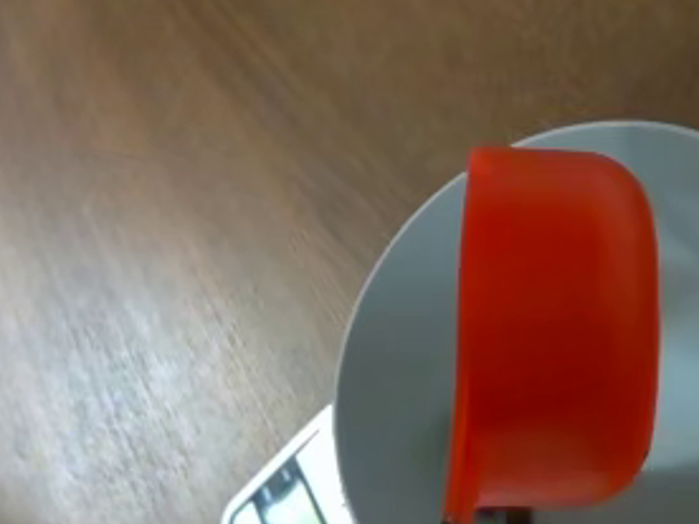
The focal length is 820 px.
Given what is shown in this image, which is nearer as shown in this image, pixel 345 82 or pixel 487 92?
pixel 487 92

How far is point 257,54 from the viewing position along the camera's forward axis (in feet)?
1.382

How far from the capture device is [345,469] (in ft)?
0.644

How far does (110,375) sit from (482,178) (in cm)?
31.7

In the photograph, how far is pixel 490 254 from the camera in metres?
0.101

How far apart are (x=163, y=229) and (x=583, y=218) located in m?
0.330

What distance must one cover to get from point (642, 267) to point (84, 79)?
0.458m

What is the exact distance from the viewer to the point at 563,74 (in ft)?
1.016

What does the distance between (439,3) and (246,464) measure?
0.211 m

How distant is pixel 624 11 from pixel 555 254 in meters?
0.239

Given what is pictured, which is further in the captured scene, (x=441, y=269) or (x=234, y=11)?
(x=234, y=11)

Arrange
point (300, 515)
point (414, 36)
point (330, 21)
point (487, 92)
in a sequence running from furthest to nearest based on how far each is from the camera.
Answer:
point (330, 21) → point (414, 36) → point (487, 92) → point (300, 515)

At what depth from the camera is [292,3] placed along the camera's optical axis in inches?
16.62

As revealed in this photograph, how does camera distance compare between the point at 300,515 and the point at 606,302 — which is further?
the point at 300,515

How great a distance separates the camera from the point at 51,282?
0.444 m

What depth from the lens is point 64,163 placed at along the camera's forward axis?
18.93 inches

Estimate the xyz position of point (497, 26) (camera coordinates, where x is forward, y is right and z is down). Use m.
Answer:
(0.338, 0.062, -0.098)

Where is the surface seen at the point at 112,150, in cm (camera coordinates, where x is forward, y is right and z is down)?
(45.9, -12.4, -5.9)

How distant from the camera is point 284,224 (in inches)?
14.31

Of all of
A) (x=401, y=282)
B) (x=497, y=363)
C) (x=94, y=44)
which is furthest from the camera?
(x=94, y=44)

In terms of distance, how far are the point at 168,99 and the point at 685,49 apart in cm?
27.0

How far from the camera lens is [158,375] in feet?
1.224

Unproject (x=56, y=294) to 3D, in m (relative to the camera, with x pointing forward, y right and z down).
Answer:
(0.436, -0.145, 0.017)
